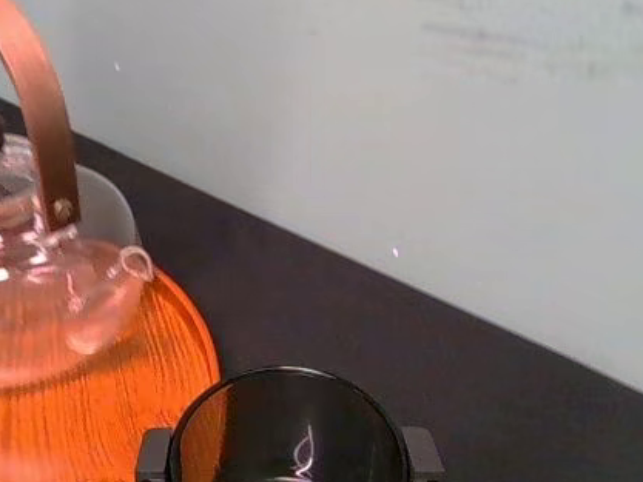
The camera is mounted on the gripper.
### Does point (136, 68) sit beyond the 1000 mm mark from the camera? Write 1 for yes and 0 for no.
0

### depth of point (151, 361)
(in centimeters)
About 32.4 cm from the camera.

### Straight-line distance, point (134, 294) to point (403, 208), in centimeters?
The distance is about 19.5 cm.

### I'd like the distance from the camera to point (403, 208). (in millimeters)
That's 405 mm.

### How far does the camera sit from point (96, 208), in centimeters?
Maybe 30.1 cm.

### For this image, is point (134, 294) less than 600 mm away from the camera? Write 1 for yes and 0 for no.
1

